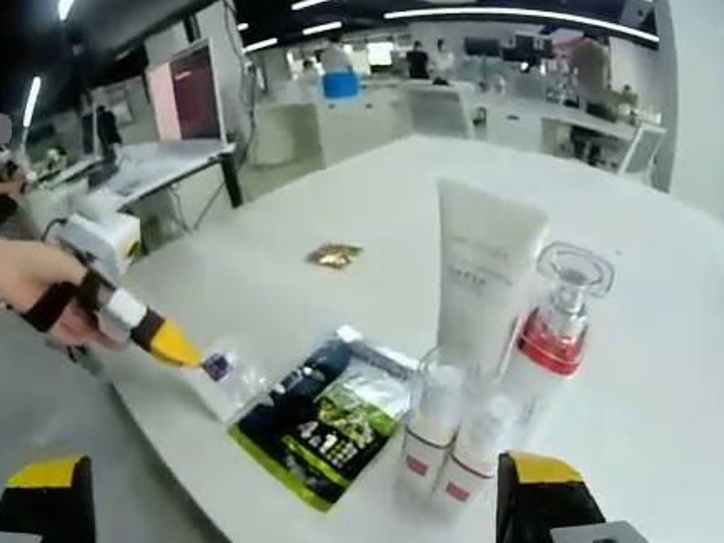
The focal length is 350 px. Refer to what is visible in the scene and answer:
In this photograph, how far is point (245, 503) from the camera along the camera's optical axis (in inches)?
8.00

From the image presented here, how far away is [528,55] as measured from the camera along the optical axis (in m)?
3.60

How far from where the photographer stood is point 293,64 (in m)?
4.32

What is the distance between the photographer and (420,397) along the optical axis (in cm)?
16.0

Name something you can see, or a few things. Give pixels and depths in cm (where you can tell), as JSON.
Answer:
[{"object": "flat sachet", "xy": [323, 412], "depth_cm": 27.3}, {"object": "white table", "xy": [698, 387]}, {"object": "white tube", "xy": [486, 273], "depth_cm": 16.9}, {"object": "red-collared pump bottle", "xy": [548, 328], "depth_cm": 15.6}]

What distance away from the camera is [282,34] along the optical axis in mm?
4071

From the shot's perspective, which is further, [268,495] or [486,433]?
[268,495]

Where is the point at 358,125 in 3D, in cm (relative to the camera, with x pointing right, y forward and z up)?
(1.1, 269.8, 117.8)

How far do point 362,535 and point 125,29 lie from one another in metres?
0.98

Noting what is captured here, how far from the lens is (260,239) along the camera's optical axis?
571mm

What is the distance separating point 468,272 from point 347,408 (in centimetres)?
16.2

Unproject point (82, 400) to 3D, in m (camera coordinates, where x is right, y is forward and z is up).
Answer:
(-0.296, 0.272, -0.136)

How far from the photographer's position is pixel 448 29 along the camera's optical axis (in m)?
3.92

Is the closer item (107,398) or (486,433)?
(486,433)

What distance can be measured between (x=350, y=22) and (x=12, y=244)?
522.5 cm

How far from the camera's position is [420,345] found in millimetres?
338

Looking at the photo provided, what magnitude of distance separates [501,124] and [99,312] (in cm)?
244.0

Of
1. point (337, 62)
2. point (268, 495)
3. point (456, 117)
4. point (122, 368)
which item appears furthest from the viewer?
point (337, 62)
